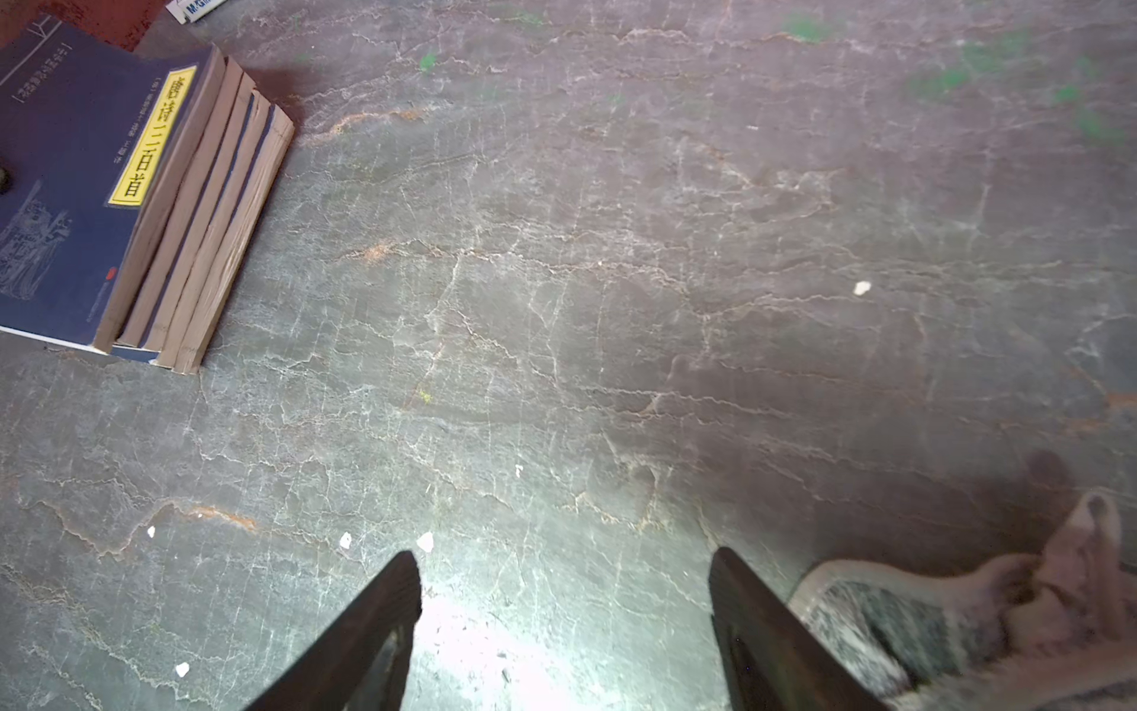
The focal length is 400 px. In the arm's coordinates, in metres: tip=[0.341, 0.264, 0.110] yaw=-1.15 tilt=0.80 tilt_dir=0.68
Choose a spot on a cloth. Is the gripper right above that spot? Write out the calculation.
Cloth: at (922, 627)
Where the gripper would land: (618, 534)
Gap right in the picture ≈ 0.108 m
Gap up in the picture ≈ -0.024 m
Picture right, in the arm's axes = (cos(yaw), sin(yaw)) = (cos(-1.15), sin(-1.15)) = (0.408, -0.913)
Picture up, in the arm's axes = (-sin(yaw), cos(yaw)) = (0.913, 0.408)
Move = gap right × picture right + gap up × picture up = 0.108 × (0.408, -0.913) + (-0.024) × (0.913, 0.408) = (0.022, -0.108) m
Target = tip + move = (0.341, 0.264) + (0.022, -0.108) = (0.363, 0.156) m
Length of the move = √(0.022² + (-0.108)²) = 0.110 m
Lined up (within 0.02 m)? 0.110 ≥ 0.02, so no
